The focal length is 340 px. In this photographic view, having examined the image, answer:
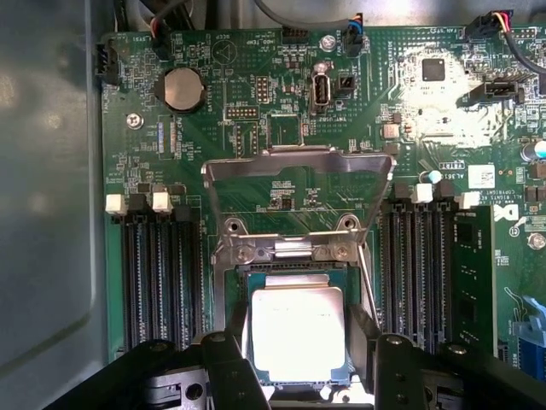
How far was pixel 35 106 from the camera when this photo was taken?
12.0 cm

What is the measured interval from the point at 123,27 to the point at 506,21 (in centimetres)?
18.3

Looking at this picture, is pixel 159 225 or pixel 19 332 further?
pixel 159 225

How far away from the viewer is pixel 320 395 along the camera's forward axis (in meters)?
0.159

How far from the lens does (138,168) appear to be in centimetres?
16.3

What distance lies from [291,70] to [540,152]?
124mm

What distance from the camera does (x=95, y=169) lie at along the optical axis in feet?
0.523

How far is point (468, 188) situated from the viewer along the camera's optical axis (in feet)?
0.539

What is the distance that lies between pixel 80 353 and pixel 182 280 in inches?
2.05

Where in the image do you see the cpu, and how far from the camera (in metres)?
(297, 320), 0.143 metres

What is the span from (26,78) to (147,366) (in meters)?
0.106

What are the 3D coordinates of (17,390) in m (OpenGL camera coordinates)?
(-0.083, -0.059, -0.109)

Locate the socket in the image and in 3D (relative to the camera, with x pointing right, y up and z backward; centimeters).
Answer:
(262, 268), at (-0.5, -2.8, -15.9)

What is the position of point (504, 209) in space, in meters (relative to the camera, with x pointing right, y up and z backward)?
(0.115, 0.000, -0.164)

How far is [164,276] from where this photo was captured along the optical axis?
16.0cm

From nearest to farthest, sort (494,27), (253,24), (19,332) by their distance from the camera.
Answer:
(19,332)
(494,27)
(253,24)

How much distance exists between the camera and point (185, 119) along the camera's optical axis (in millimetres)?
163

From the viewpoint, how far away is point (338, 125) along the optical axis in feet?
0.537

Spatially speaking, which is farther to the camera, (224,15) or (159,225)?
(224,15)
